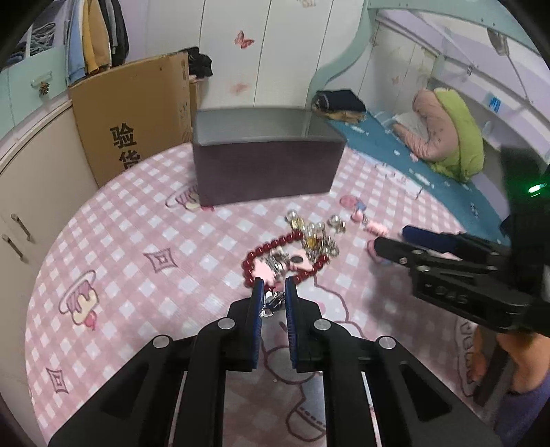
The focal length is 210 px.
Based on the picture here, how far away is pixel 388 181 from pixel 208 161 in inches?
9.76

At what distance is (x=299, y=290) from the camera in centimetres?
15.4

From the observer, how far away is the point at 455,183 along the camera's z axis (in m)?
1.017

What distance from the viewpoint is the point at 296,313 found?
3.46 inches

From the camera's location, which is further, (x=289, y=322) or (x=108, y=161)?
(x=108, y=161)

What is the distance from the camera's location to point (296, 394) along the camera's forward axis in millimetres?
104

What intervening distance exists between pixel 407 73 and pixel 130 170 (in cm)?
204.0

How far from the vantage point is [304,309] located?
9.1 cm

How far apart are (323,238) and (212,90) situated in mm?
1421

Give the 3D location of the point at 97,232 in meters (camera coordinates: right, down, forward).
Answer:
(-0.180, 0.002, 0.158)

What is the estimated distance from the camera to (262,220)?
0.195 m

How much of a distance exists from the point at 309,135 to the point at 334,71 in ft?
4.599

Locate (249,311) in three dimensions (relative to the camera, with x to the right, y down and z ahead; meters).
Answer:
(-0.012, 0.035, 0.089)

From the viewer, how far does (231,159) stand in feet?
0.543

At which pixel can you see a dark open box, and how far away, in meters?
(265, 162), 0.177 meters

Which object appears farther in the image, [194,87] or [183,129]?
[194,87]

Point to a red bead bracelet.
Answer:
[272,249]

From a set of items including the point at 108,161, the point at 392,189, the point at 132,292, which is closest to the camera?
the point at 132,292

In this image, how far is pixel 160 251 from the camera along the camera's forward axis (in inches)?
6.26

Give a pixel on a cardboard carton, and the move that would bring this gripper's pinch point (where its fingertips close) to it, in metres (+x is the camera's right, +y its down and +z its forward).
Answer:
(134, 113), offset (-0.502, -0.449, 0.415)
